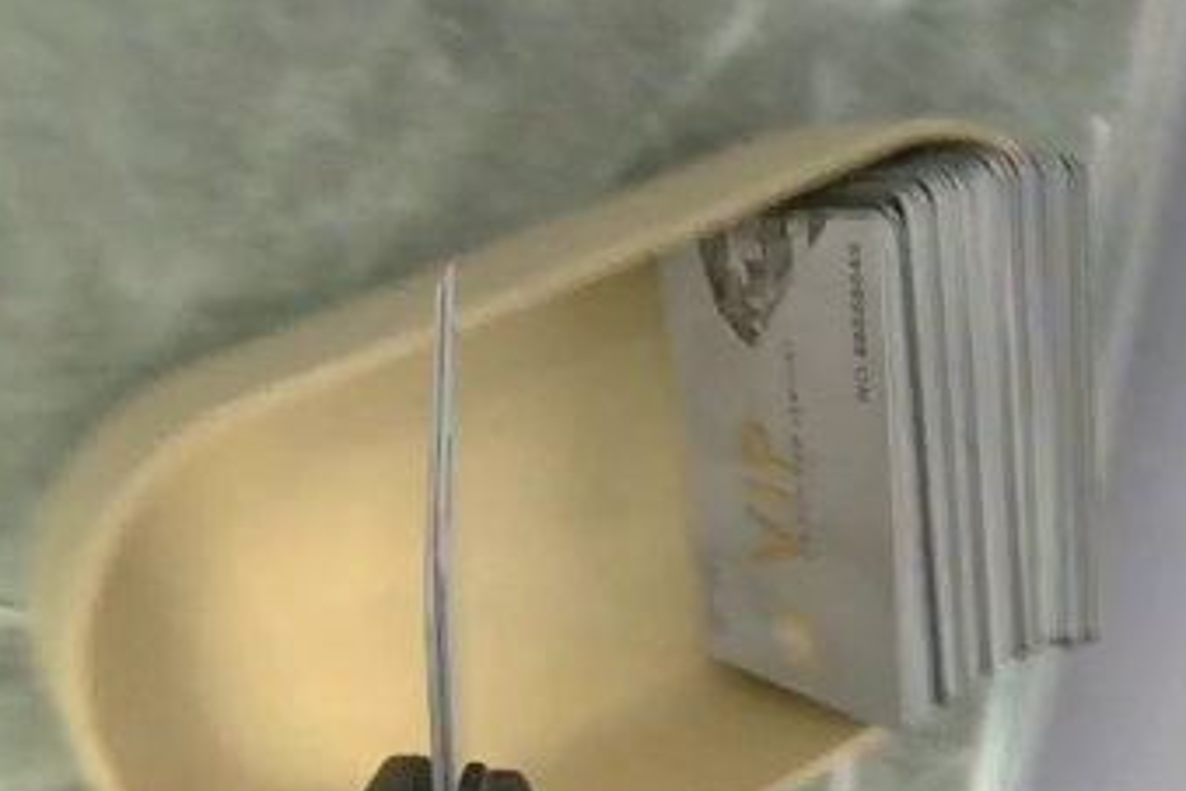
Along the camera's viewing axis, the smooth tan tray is 25.3 cm out.
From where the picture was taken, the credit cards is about 23.7 cm away.
